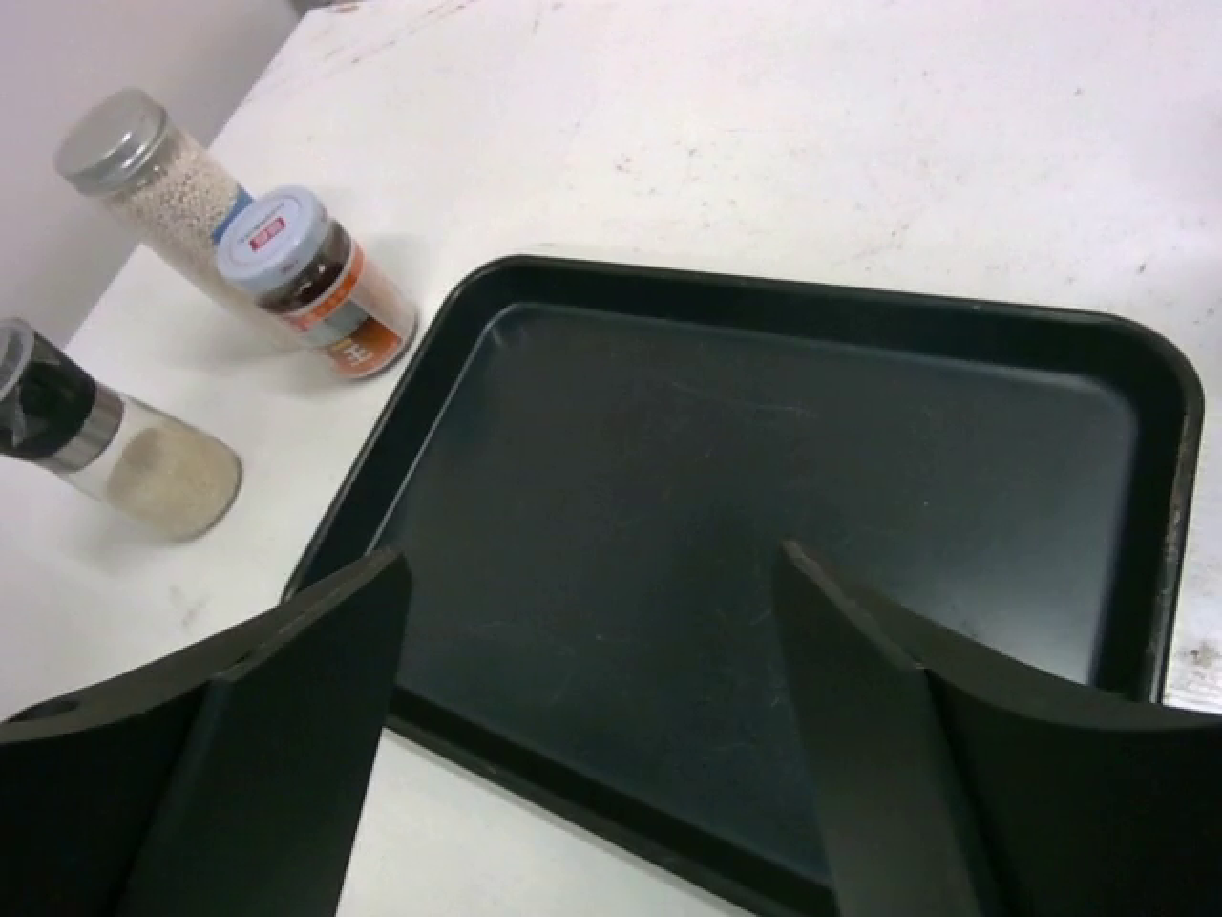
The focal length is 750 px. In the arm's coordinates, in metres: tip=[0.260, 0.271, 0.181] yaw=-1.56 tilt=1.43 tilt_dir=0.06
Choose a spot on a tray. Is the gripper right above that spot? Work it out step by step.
Tray: pixel (600, 447)
Where the gripper would land: (755, 728)
Gap right in the image ~ -0.060 m
Gap up in the image ~ 0.134 m
Image right, in the arm's axes = (cos(yaw), sin(yaw)) = (cos(-1.56), sin(-1.56)) = (0.011, -1.000)
Image up, in the arm's axes = (-sin(yaw), cos(yaw)) = (1.000, 0.011)
Move = gap right * image right + gap up * image up = -0.060 * (0.011, -1.000) + 0.134 * (1.000, 0.011) = (0.133, 0.061) m
Target = tip + move = (0.260, 0.271) + (0.133, 0.061) = (0.393, 0.332) m
Length of the move = sqrt(0.133**2 + 0.061**2) = 0.146 m
Lined up (within 0.02 m)? 0.146 >= 0.02, so no
